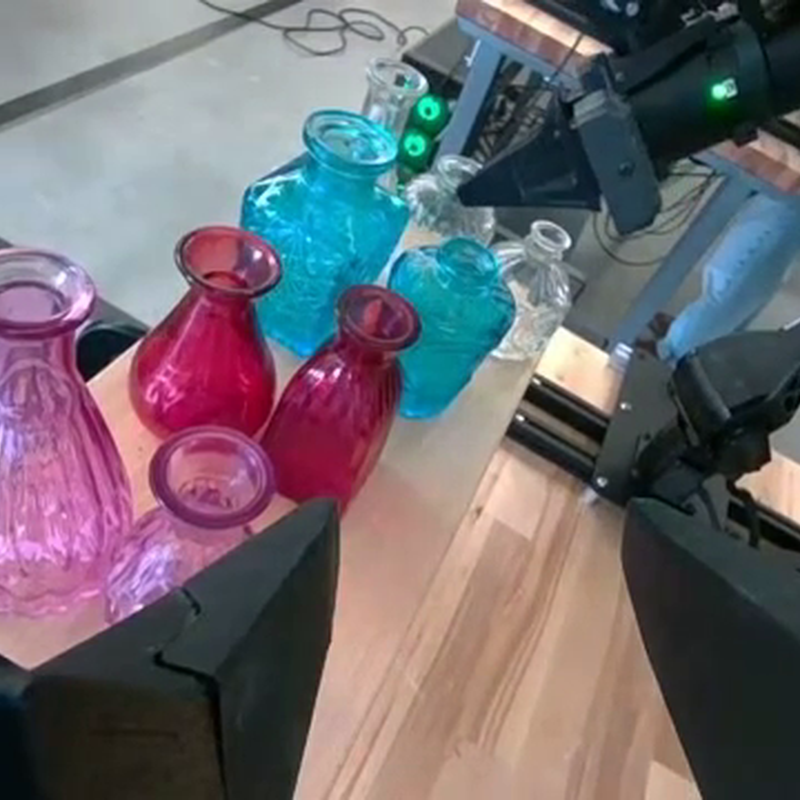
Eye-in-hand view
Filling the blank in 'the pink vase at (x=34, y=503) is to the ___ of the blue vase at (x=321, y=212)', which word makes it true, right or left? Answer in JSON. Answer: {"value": "left"}
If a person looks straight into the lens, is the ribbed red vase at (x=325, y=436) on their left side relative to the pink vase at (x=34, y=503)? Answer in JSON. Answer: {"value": "yes"}
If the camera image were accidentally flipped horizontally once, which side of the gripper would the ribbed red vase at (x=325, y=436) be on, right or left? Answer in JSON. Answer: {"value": "right"}
